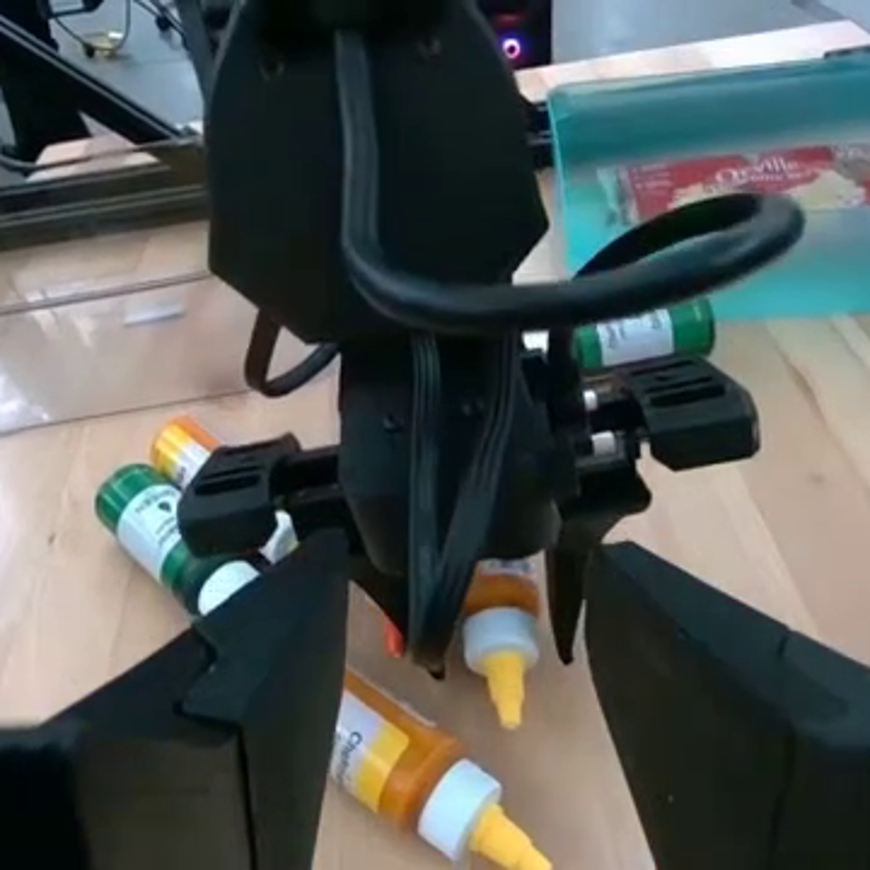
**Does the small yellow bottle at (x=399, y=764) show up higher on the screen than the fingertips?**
no

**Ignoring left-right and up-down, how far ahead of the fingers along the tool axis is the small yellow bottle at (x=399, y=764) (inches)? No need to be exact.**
4

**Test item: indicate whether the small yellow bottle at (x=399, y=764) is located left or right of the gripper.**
left

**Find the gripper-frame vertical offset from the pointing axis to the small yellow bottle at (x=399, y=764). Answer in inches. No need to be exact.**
down by 5

